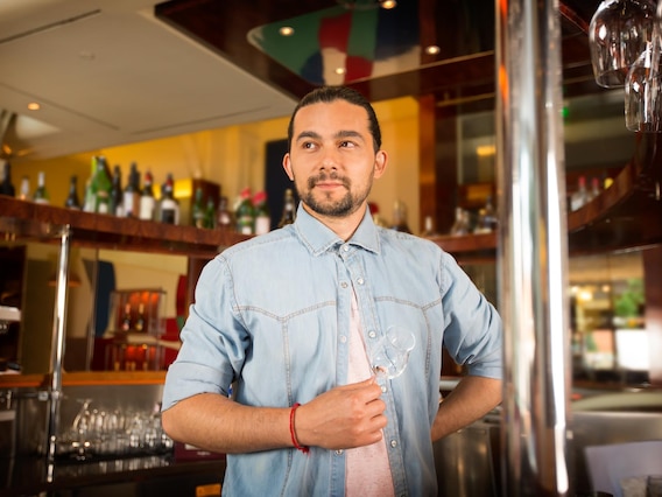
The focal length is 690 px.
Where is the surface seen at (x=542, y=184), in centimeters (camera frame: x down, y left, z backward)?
(-4, -12, -38)

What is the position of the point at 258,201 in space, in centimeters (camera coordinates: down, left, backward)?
(-27, 42, -400)

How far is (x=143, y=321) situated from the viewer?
126 inches

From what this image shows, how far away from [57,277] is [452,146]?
309 cm

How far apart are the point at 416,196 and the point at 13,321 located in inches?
132

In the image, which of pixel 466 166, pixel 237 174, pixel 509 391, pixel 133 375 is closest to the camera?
pixel 509 391

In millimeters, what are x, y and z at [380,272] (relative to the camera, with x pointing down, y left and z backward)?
(39, -80, -1118)

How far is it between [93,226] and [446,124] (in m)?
2.93

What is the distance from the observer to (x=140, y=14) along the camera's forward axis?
2715 mm

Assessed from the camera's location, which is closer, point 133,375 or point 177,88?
point 133,375

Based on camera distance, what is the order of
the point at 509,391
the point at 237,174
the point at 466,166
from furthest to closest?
the point at 237,174
the point at 466,166
the point at 509,391

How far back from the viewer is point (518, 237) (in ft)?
1.27

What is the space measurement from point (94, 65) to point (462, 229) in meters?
2.11

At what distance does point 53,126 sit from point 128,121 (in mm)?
660

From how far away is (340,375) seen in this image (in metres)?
1.02

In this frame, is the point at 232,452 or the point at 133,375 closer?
the point at 232,452

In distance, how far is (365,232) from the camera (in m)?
1.13

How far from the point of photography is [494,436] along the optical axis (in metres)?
2.26

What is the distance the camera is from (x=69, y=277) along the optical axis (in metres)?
2.65

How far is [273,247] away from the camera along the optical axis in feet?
3.68

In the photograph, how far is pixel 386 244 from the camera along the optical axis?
1157mm

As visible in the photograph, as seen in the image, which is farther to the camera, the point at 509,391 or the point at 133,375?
the point at 133,375

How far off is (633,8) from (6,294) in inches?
102
